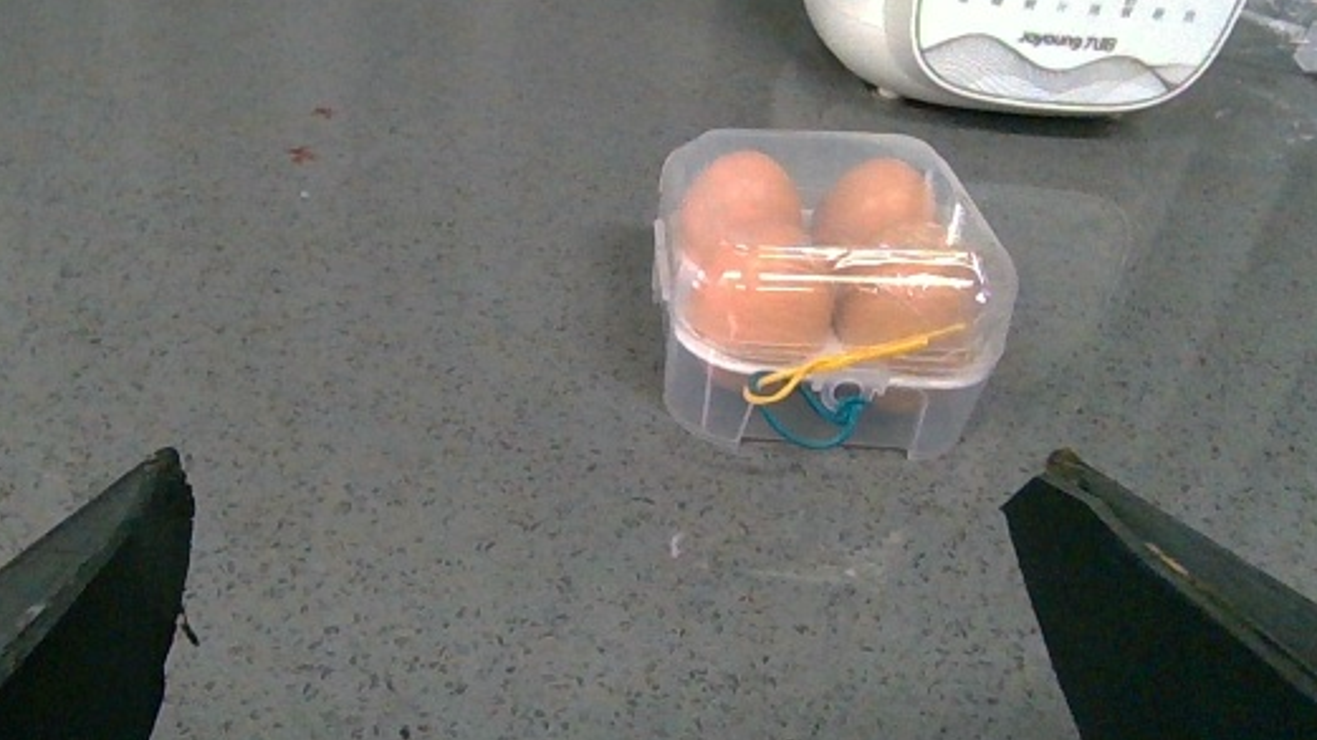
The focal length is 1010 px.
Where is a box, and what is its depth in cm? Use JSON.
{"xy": [835, 274], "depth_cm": 28.5}
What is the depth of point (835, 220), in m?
0.326
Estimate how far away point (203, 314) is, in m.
0.349
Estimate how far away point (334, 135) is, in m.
0.479
